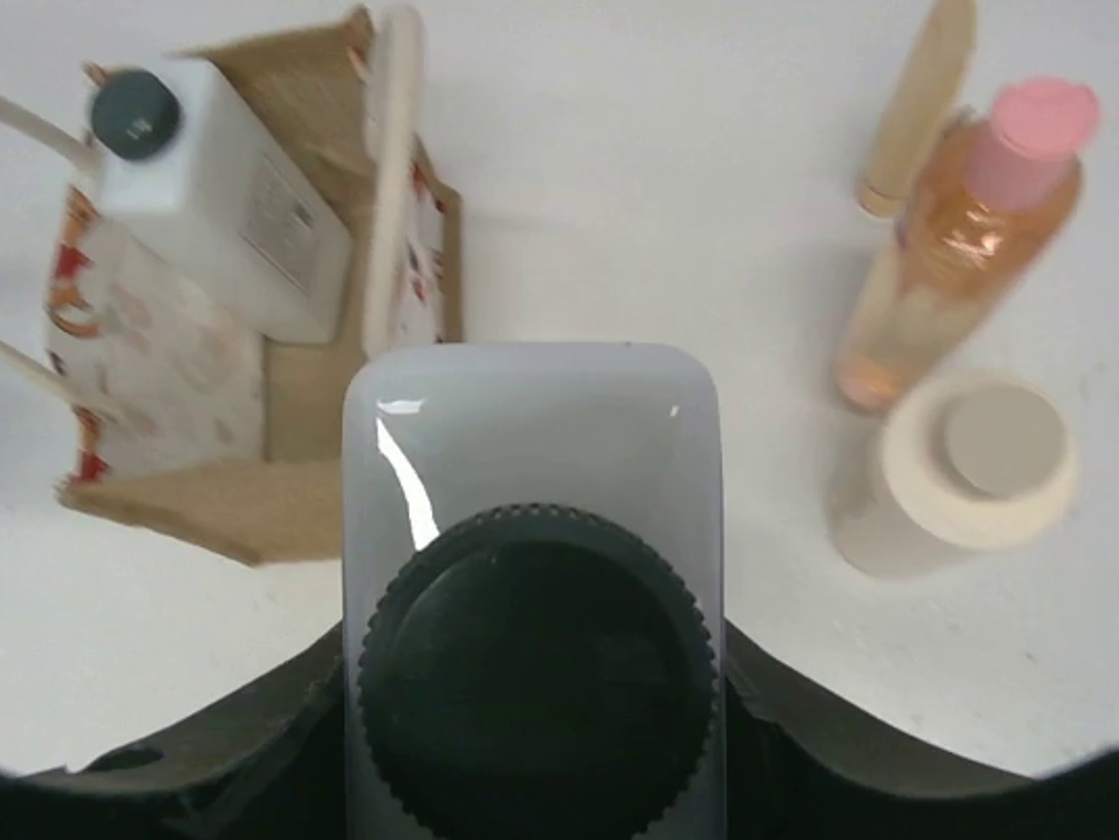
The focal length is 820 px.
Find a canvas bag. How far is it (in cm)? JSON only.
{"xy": [211, 423], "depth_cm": 43.9}
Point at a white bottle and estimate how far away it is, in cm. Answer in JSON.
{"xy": [197, 176], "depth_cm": 34.5}
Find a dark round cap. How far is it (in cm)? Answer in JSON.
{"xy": [136, 113], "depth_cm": 32.9}
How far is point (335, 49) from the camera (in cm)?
36.4
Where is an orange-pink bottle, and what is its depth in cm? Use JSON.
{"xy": [994, 193], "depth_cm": 26.4}
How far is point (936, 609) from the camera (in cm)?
40.9
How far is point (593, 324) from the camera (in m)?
0.47
